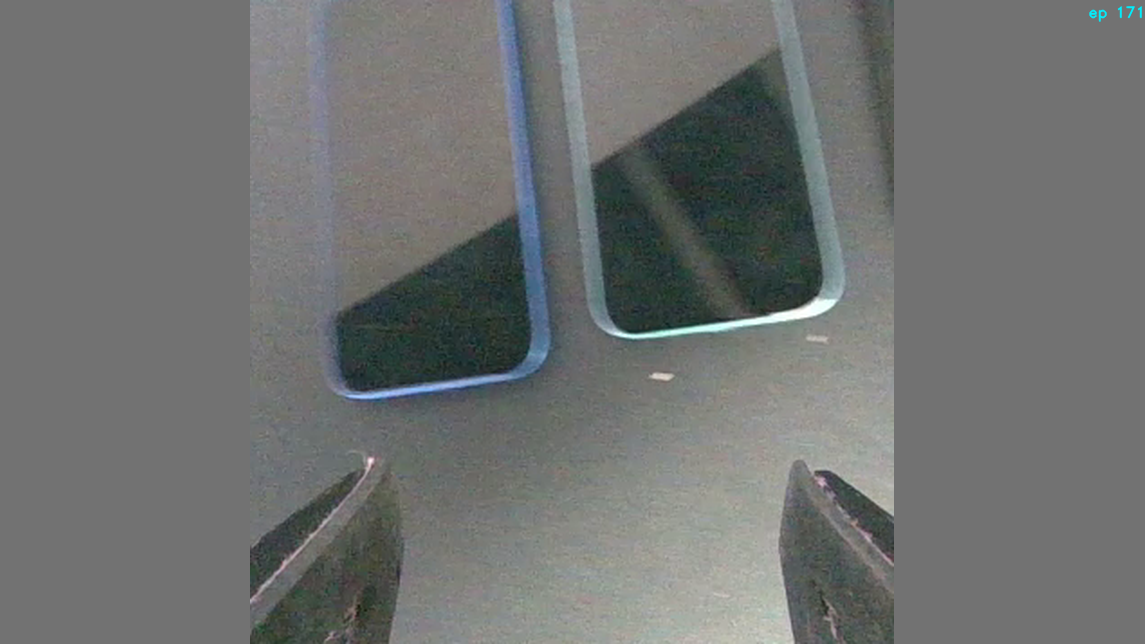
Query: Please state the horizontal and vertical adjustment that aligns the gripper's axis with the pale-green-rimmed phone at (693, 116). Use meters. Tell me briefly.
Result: Needs 0.031 m right and 0.017 m up to point at the pale-green-rimmed phone at (693, 116).
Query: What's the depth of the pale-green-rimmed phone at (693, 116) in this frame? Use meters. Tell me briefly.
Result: I'd estimate 0.222 m.
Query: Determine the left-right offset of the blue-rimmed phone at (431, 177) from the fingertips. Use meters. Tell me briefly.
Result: 0.055 m left.
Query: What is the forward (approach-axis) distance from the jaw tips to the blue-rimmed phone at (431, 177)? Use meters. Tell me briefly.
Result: The blue-rimmed phone at (431, 177): 0.156 m.
